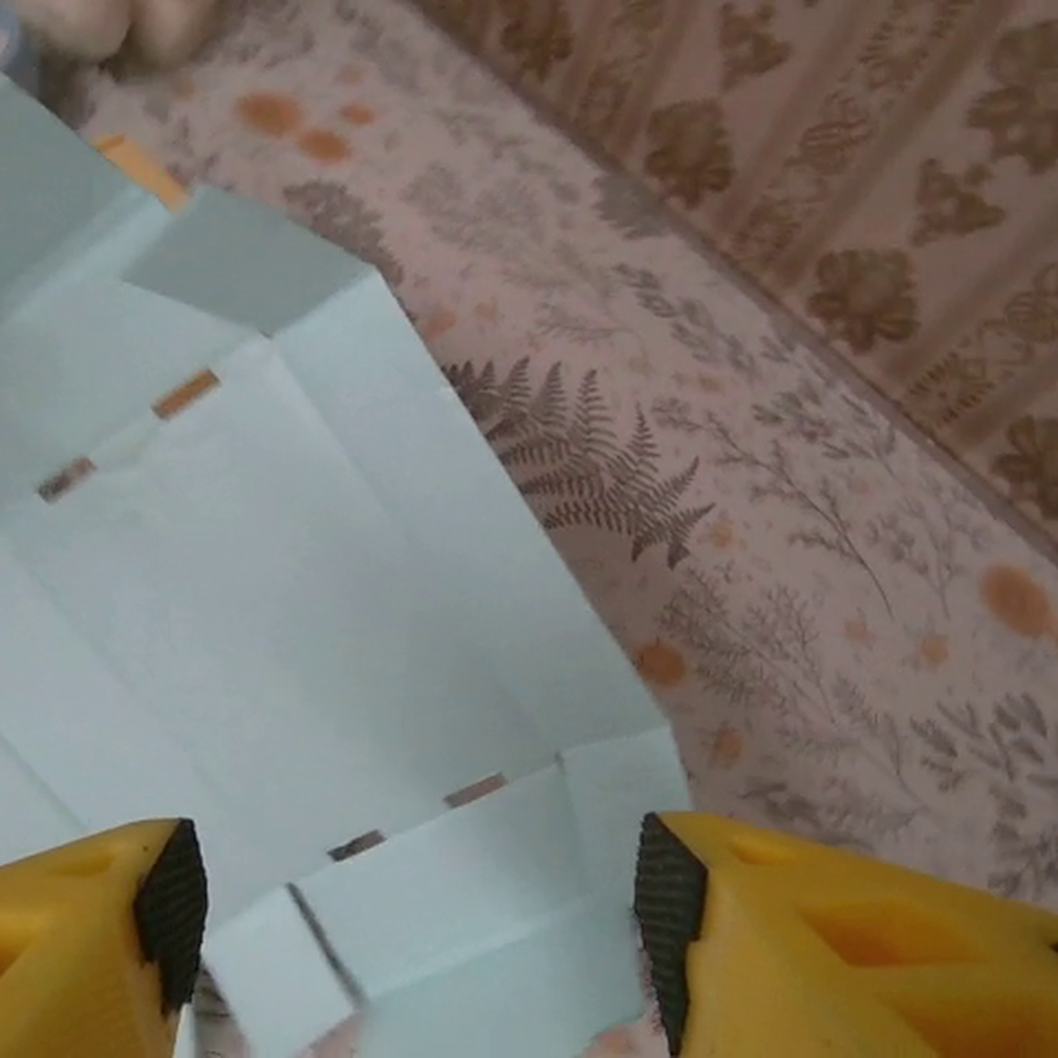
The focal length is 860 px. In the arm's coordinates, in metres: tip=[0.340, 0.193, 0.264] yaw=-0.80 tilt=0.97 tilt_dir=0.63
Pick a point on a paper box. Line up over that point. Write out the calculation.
Paper box: pixel (256, 600)
Going straight down, the gripper lands at: (290, 964)
Gap right in the picture ~ -0.019 m
Gap up in the picture ~ 0.090 m
Picture right, in the arm's axes = (cos(yaw), sin(yaw)) = (cos(-0.80), sin(-0.80)) = (0.697, -0.717)
Picture up, in the arm's axes = (-sin(yaw), cos(yaw)) = (0.717, 0.697)
Move = gap right * picture right + gap up * picture up = -0.019 * (0.697, -0.717) + 0.090 * (0.717, 0.697) = (0.051, 0.076) m
New position = tip + move = (0.340, 0.193) + (0.051, 0.076) = (0.391, 0.269) m
Distance to move = sqrt(0.051**2 + 0.076**2) = 0.092 m
Lined up before the move (within 0.02 m)? 0.092 >= 0.02, so no
